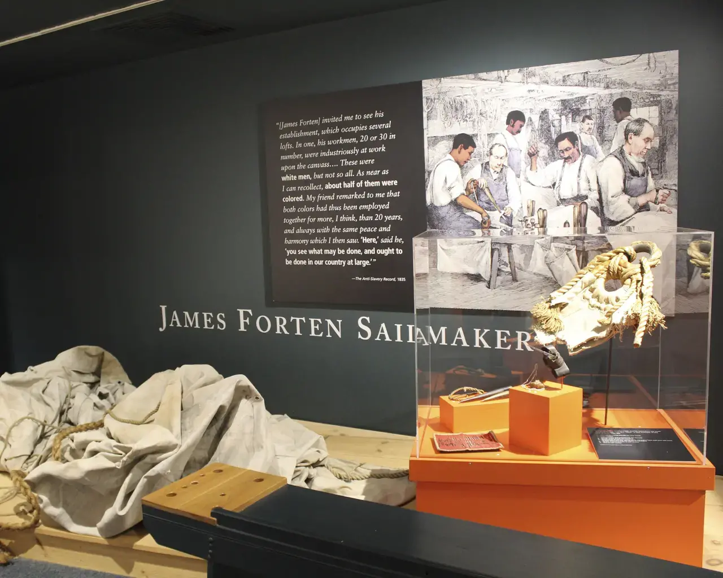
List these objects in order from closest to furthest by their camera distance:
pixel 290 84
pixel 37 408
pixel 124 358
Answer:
pixel 37 408
pixel 290 84
pixel 124 358

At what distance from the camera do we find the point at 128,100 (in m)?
3.76

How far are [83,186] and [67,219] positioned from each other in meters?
0.27

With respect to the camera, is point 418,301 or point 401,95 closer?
point 418,301

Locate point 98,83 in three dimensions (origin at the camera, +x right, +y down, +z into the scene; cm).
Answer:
(-167, -130, 385)

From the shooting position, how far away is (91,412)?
270 cm

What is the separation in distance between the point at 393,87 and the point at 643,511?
6.99ft

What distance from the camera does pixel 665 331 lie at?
2.11 metres

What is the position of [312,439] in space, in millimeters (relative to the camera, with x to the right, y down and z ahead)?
(-227, 692, 2791)

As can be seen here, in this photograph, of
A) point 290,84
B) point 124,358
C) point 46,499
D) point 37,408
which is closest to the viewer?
point 46,499

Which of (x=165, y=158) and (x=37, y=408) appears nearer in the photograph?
(x=37, y=408)

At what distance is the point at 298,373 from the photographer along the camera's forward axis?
346 centimetres

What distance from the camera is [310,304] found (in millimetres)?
3352

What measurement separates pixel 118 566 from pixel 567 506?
59.8 inches

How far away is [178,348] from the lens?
380cm

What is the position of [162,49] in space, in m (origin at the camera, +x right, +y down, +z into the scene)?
(-1.14, -1.38, 3.49)

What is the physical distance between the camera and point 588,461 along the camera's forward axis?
6.25ft

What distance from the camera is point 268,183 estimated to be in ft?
11.0

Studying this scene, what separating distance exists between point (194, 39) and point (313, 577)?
324 centimetres

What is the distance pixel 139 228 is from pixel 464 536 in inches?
138

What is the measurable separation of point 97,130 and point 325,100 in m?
1.68

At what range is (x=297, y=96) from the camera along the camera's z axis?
3.23 metres

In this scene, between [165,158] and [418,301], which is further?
[165,158]
